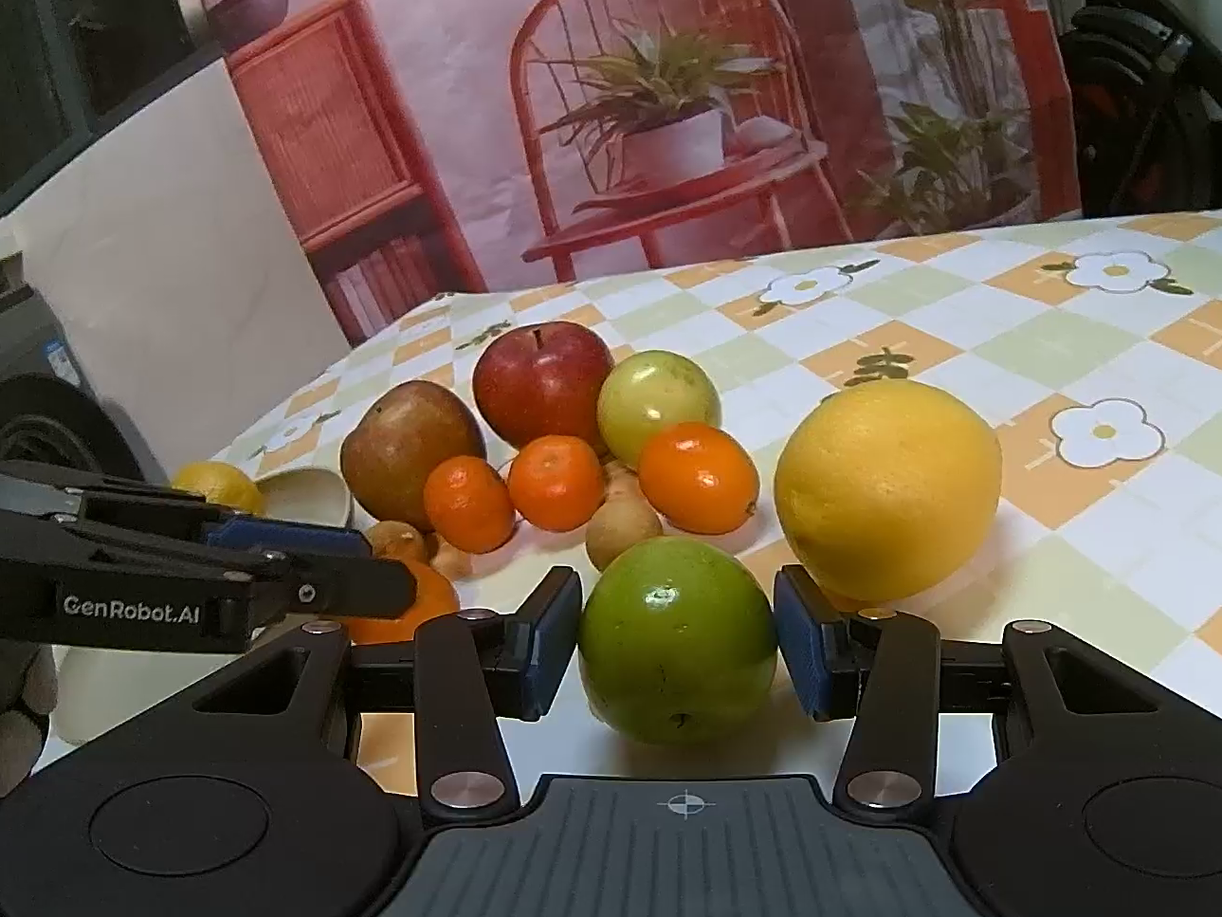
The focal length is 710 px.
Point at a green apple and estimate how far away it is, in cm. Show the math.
Pixel: (649, 393)
Endpoints: (599, 429), (707, 374)
Span in the image = √((707 - 599)² + (429 - 374)²) = 121 px
Real span ≈ 4.8 cm
Depth = focal length × real span / span in the image = 710 × 4.8 / 121 = 28.2 cm
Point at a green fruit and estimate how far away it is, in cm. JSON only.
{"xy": [675, 632], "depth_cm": 13.3}
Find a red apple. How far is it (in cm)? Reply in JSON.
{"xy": [538, 380], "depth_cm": 29.5}
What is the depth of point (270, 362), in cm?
122.3
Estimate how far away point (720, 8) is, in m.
0.903
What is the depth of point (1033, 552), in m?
0.188
